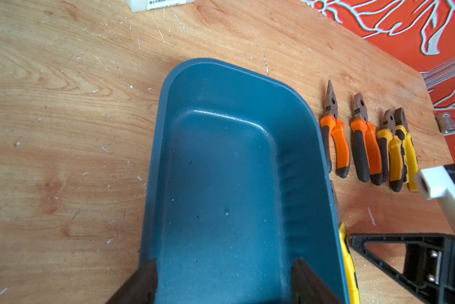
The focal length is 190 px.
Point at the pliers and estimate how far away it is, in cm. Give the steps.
Position in the image: (332, 126)
Edges: (326, 92), (341, 177)
Apparent span = √((341 - 326)² + (177 - 92)²) = 86 px
True span ≈ 13.9 cm
Depth = focal length × true span / apparent span = 190 × 13.9 / 86 = 30.7 cm
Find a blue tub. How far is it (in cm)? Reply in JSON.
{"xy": [240, 214], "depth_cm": 20.6}
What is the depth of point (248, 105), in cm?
22.5
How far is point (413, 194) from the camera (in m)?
0.363
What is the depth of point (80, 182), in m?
0.162
